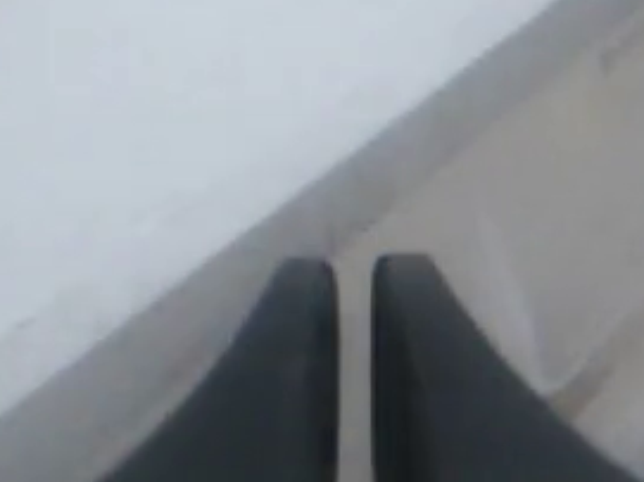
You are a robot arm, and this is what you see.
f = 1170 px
how far is the spot at pixel (440, 414) from the spot at pixel (578, 457) in real life
In centimeters, please. Don't use digits.
=> one centimetre
Give the depth of the spot at pixel (459, 433) relative to the camera. In centimeters, please. Don't use digits.
=> eight centimetres
How far is the spot at pixel (245, 438) from where the picture was taken? In centimeters, please. Don't use digits.
=> eight centimetres
Calculate the distance from the spot at pixel (614, 478) to the spot at pixel (322, 359). In centimeters, please. Don't use digits.
=> three centimetres
What is the distance between the camera and the spot at pixel (578, 457)? In centimeters, please. Don't use digits.
=> eight centimetres
Distance from camera to the spot at pixel (614, 478): does it exceed 4 centimetres?
=> yes
Tell me the distance from the camera to the spot at pixel (322, 359). In centimeters, please. Don't use digits.
=> ten centimetres
Distance from camera to the spot at pixel (440, 414): does it exceed 7 centimetres?
=> yes
